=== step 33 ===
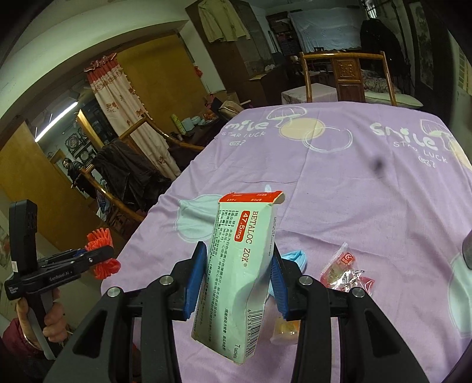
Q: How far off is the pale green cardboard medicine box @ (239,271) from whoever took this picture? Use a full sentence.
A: From the look of it, the pale green cardboard medicine box @ (239,271) is 95mm from the camera.
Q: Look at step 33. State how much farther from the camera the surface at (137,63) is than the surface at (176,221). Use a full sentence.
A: Along the optical axis, the surface at (137,63) is offset behind the surface at (176,221) by 903mm.
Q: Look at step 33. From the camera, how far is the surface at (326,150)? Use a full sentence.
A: The surface at (326,150) lies at roughly 410mm from the camera.
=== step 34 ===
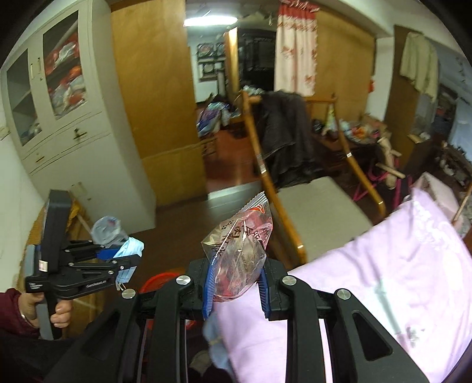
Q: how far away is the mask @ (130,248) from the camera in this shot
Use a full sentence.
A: The camera sees the mask @ (130,248) at a depth of 254mm.
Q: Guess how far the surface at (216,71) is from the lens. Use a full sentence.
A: The depth of the surface at (216,71) is 3328mm.
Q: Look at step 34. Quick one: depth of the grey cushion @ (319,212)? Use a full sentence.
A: From the lens, the grey cushion @ (319,212) is about 815mm away.
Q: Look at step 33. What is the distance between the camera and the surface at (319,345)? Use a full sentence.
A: Seen from the camera, the surface at (319,345) lies at a depth of 40mm.
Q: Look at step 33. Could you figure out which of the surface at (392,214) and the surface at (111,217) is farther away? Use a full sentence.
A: Of the two, the surface at (392,214) and the surface at (111,217), the farther is the surface at (111,217).
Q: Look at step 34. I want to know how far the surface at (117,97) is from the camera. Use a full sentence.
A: The surface at (117,97) appears at a camera distance of 869mm.
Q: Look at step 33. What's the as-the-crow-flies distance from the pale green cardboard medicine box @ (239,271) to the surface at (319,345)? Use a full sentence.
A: The real-world distance between the pale green cardboard medicine box @ (239,271) and the surface at (319,345) is approximately 61mm.
